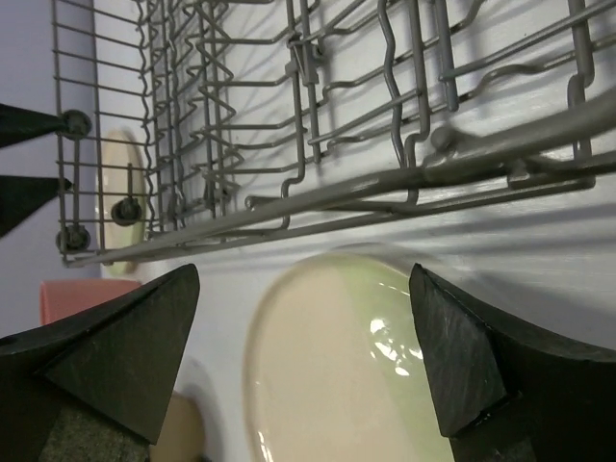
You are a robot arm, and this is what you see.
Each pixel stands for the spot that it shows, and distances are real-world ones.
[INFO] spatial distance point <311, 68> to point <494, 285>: 15cm
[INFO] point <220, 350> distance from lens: 32cm
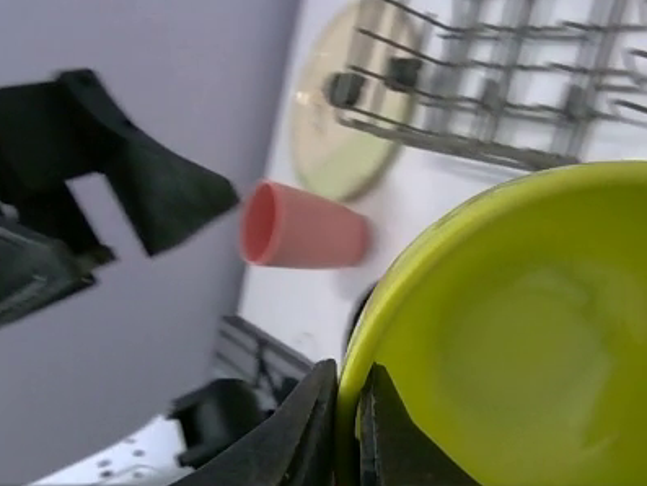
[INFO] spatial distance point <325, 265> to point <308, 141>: 18cm
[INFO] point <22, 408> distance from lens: 76cm
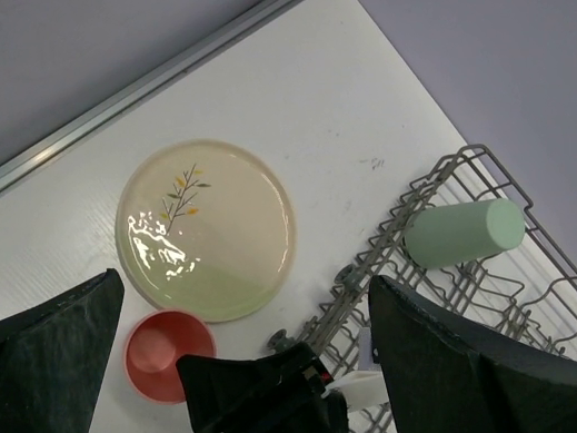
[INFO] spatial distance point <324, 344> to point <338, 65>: 40cm
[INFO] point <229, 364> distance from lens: 33cm
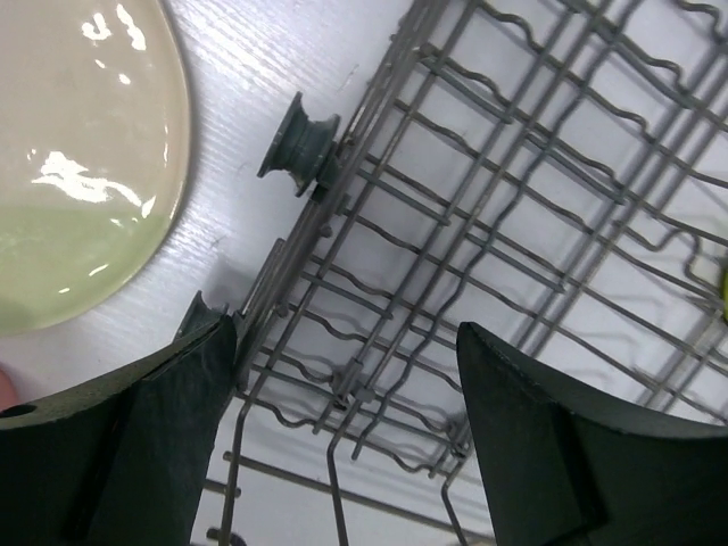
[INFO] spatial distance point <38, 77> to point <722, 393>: 45cm
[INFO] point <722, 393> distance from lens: 31cm
